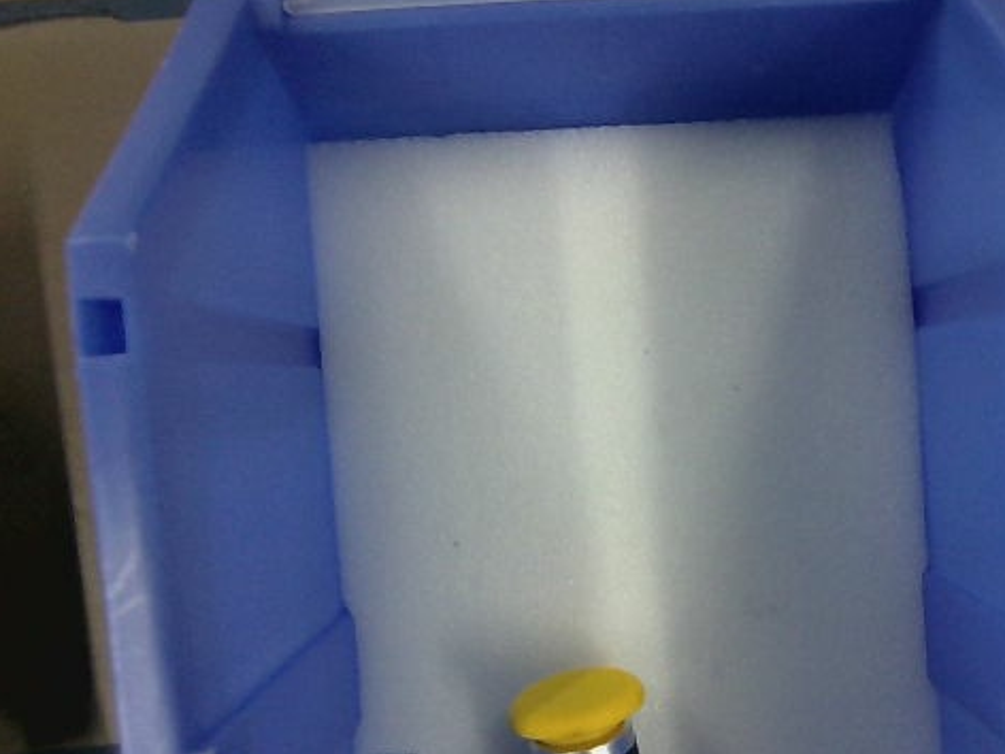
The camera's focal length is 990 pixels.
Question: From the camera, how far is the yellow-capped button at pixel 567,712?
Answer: The distance from the camera to the yellow-capped button at pixel 567,712 is 10.7 in.

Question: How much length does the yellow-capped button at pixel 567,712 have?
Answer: Tip to tip, the yellow-capped button at pixel 567,712 measures about 1.5 in.

